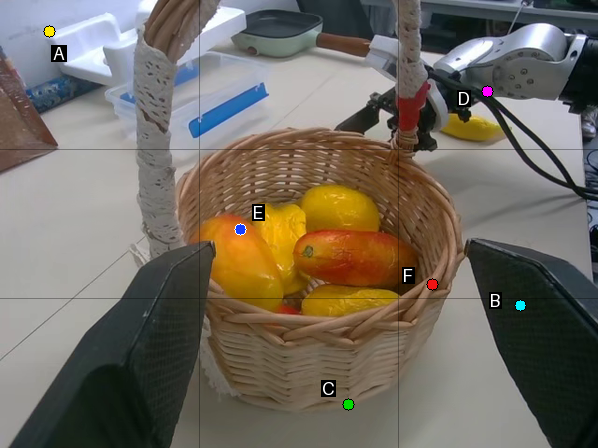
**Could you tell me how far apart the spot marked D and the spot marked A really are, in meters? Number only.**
0.750

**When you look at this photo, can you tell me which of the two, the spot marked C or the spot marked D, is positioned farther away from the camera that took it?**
spot marked D

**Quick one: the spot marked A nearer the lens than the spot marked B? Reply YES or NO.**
NO.

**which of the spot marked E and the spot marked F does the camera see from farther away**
spot marked E

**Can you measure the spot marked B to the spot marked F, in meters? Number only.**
0.118

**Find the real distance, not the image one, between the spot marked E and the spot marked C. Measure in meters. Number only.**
0.143

